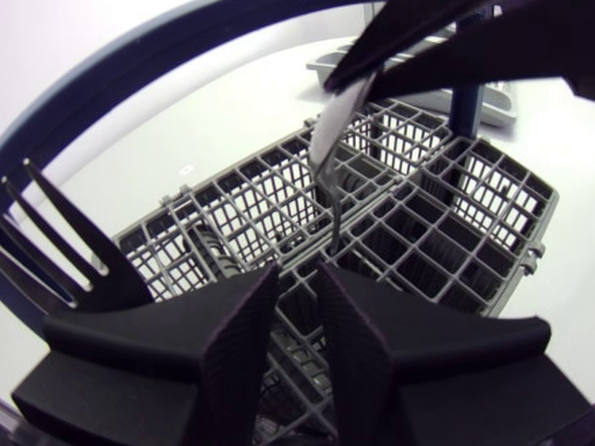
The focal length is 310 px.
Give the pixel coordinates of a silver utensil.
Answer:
(331, 123)

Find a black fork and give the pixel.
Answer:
[49, 231]

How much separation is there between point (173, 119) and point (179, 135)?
0.083 meters

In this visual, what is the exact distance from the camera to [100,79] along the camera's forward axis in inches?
2.30

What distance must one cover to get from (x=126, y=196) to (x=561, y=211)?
1.844ft

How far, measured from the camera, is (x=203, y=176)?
0.390m

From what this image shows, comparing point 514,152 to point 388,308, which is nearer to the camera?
point 388,308

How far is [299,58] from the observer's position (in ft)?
2.240

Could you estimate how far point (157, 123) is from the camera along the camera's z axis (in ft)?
1.793

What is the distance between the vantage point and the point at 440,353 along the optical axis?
1.50 inches

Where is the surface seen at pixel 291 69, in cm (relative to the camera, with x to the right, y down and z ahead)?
(-1.4, -34.6, 63.1)

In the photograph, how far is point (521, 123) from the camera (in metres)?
0.374

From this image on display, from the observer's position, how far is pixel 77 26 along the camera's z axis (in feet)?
1.222

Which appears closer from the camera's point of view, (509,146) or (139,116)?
(509,146)

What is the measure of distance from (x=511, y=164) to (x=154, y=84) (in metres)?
0.666

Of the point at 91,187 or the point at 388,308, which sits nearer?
the point at 388,308

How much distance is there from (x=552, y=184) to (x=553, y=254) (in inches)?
4.57

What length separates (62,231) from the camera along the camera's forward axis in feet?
1.186

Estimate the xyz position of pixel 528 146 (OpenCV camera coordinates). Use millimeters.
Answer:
(326, -101, 334)
